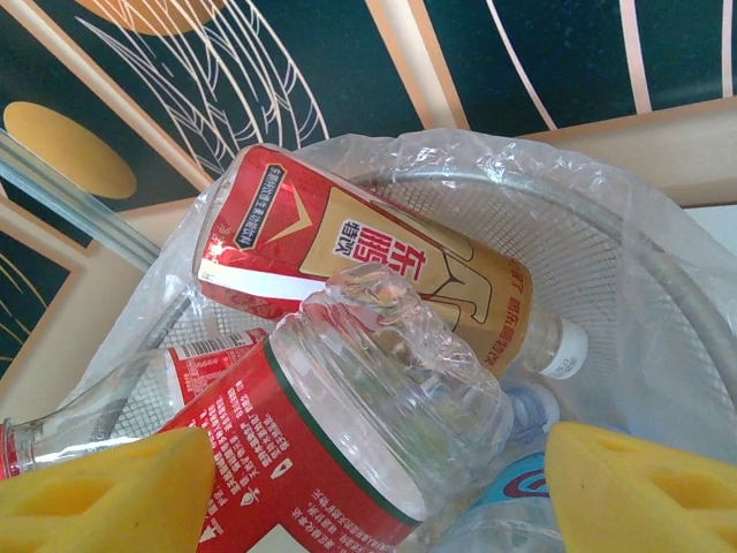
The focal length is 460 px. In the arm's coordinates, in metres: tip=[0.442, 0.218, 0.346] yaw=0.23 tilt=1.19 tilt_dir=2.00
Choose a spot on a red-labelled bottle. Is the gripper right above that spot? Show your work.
Red-labelled bottle: at (344, 426)
Going straight down, the gripper lands at: (401, 465)
Offset right in the picture ~ -0.010 m
Offset up in the picture ~ 0.007 m
Picture right, in the arm's axes = (cos(yaw), sin(yaw)) = (cos(0.23), sin(0.23)) = (0.974, 0.228)
Picture up, in the arm's axes = (-sin(yaw), cos(yaw)) = (-0.228, 0.974)
Move = offset right * picture right + offset up * picture up = -0.010 * (0.974, 0.228) + 0.007 * (-0.228, 0.974) = (-0.011, 0.005) m
Target = tip + move = (0.442, 0.218) + (-0.011, 0.005) = (0.431, 0.223) m
Distance to move = sqrt((-0.011)**2 + 0.005**2) = 0.012 m
Lined up (within 0.02 m)? 0.012 < 0.02, so yes
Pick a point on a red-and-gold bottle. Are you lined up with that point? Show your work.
Red-and-gold bottle: at (311, 230)
Going straight down, the gripper lands at: (401, 465)
Offset right in the picture ~ -0.035 m
Offset up in the picture ~ 0.092 m
Picture right, in the arm's axes = (cos(yaw), sin(yaw)) = (cos(0.23), sin(0.23)) = (0.974, 0.228)
Picture up, in the arm's axes = (-sin(yaw), cos(yaw)) = (-0.228, 0.974)
Move = offset right * picture right + offset up * picture up = -0.035 * (0.974, 0.228) + 0.092 * (-0.228, 0.974) = (-0.055, 0.082) m
Target = tip + move = (0.442, 0.218) + (-0.055, 0.082) = (0.387, 0.300) m
Distance to move = sqrt((-0.055)**2 + 0.082**2) = 0.099 m
Lined up (within 0.02 m)? 0.099 >= 0.02, so no
